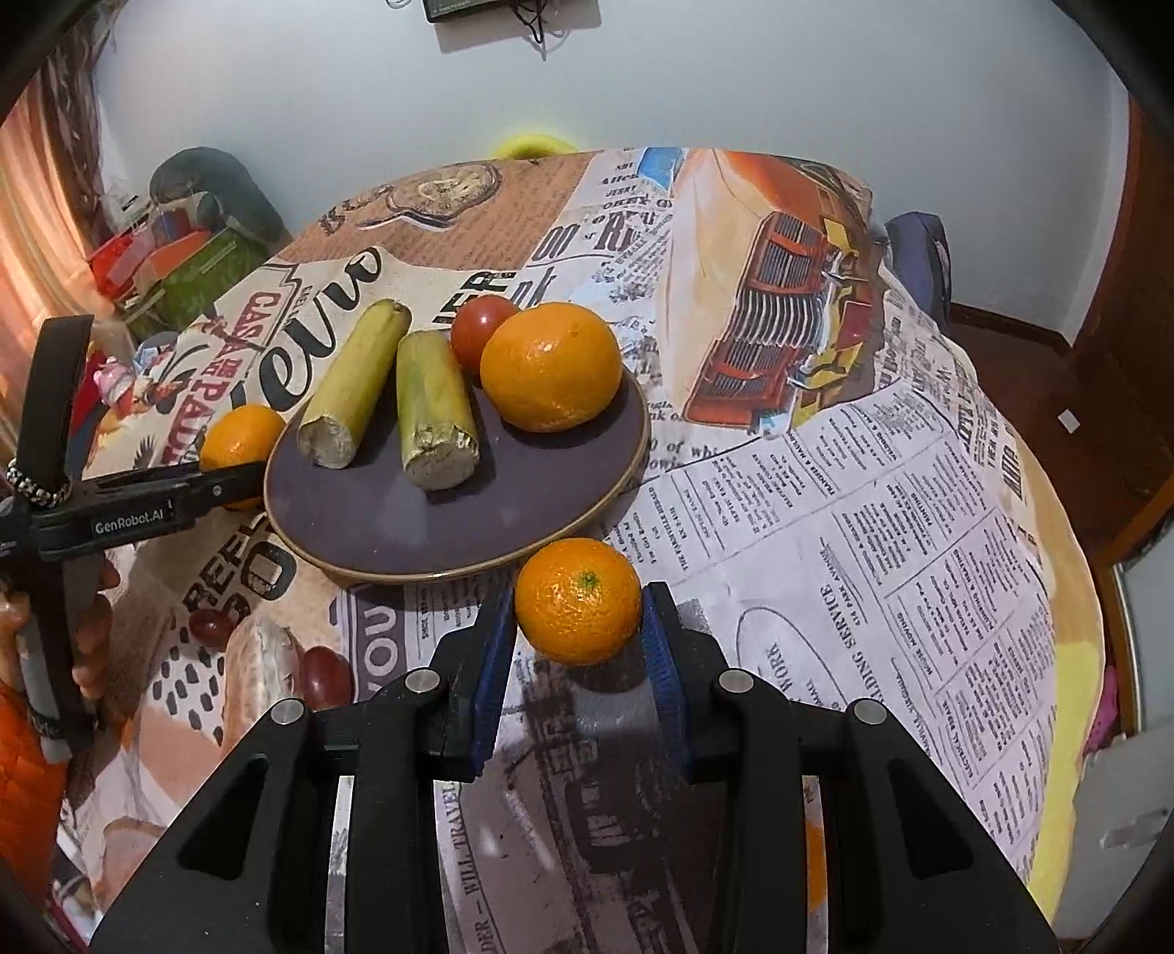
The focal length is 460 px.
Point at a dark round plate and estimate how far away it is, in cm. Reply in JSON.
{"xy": [439, 514], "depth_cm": 19.0}
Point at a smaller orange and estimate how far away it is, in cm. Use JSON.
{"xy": [577, 600], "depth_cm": 10.8}
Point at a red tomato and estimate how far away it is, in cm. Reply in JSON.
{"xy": [476, 331], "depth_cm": 23.0}
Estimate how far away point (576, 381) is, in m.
0.19
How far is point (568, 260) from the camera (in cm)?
32.3
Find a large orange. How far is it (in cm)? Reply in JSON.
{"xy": [549, 368], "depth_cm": 18.9}
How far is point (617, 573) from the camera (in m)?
0.11
